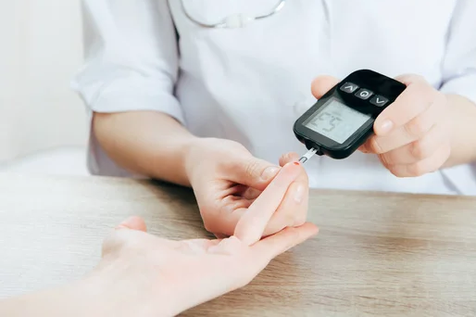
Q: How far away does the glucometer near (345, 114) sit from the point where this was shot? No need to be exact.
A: 728 mm
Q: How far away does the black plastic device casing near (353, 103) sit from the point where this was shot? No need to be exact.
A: 734 mm
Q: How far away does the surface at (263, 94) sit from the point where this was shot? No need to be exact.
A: 864 mm
